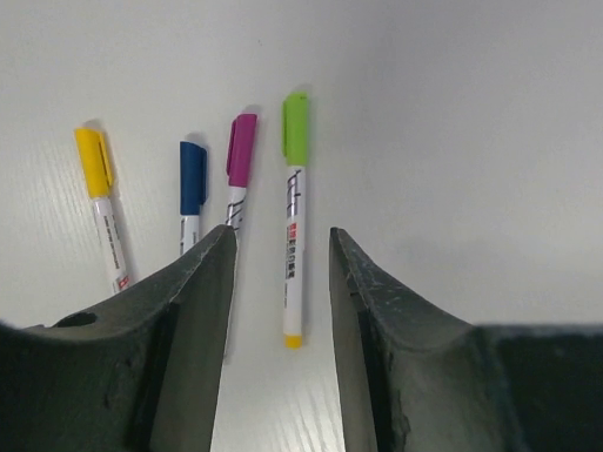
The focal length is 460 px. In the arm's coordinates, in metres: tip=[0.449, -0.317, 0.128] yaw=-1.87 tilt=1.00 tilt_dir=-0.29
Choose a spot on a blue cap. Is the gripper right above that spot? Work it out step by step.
Blue cap: at (193, 176)
Going straight down, the gripper lands at: (311, 240)
Gap right in the image ≈ -0.066 m
Gap up in the image ≈ 0.035 m
Image right, in the arm's axes = (cos(yaw), sin(yaw)) = (cos(-1.87), sin(-1.87)) = (-0.295, -0.956)
Image up, in the arm's axes = (-sin(yaw), cos(yaw)) = (0.956, -0.295)
Move = gap right × image right + gap up × image up = -0.066 × (-0.295, -0.956) + 0.035 × (0.956, -0.295) = (0.053, 0.053) m
New position = tip + move = (0.449, -0.317) + (0.053, 0.053) = (0.502, -0.264) m
Distance to move = √(0.053² + 0.053²) = 0.075 m
Lined up (within 0.02 m)? 0.075 ≥ 0.02, so no
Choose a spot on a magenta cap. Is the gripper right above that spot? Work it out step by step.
Magenta cap: at (241, 148)
Going straight down, the gripper lands at: (311, 240)
Gap right in the image ≈ -0.039 m
Gap up in the image ≈ 0.051 m
Image right, in the arm's axes = (cos(yaw), sin(yaw)) = (cos(-1.87), sin(-1.87)) = (-0.295, -0.956)
Image up, in the arm's axes = (-sin(yaw), cos(yaw)) = (0.956, -0.295)
Move = gap right × image right + gap up × image up = -0.039 × (-0.295, -0.956) + 0.051 × (0.956, -0.295) = (0.060, 0.022) m
New position = tip + move = (0.449, -0.317) + (0.060, 0.022) = (0.509, -0.295) m
Distance to move = √(0.060² + 0.022²) = 0.064 m
Lined up (within 0.02 m)? 0.064 ≥ 0.02, so no
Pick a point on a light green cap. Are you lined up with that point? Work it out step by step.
Light green cap: at (295, 128)
Going straight down, the gripper lands at: (311, 240)
Gap right in the image ≈ -0.009 m
Gap up in the image ≈ 0.062 m
Image right, in the arm's axes = (cos(yaw), sin(yaw)) = (cos(-1.87), sin(-1.87)) = (-0.295, -0.956)
Image up, in the arm's axes = (-sin(yaw), cos(yaw)) = (0.956, -0.295)
Move = gap right × image right + gap up × image up = -0.009 × (-0.295, -0.956) + 0.062 × (0.956, -0.295) = (0.062, -0.010) m
New position = tip + move = (0.449, -0.317) + (0.062, -0.010) = (0.511, -0.327) m
Distance to move = √(0.062² + (-0.010)²) = 0.063 m
Lined up (within 0.02 m)? 0.063 ≥ 0.02, so no
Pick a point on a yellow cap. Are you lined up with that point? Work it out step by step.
Yellow cap: at (93, 161)
Going straight down, the gripper lands at: (311, 240)
Gap right in the image ≈ -0.125 m
Gap up in the image ≈ 0.044 m
Image right, in the arm's axes = (cos(yaw), sin(yaw)) = (cos(-1.87), sin(-1.87)) = (-0.295, -0.956)
Image up, in the arm's axes = (-sin(yaw), cos(yaw)) = (0.956, -0.295)
Move = gap right × image right + gap up × image up = -0.125 × (-0.295, -0.956) + 0.044 × (0.956, -0.295) = (0.079, 0.107) m
New position = tip + move = (0.449, -0.317) + (0.079, 0.107) = (0.528, -0.210) m
Distance to move = √(0.079² + 0.107²) = 0.133 m
Lined up (within 0.02 m)? 0.133 ≥ 0.02, so no
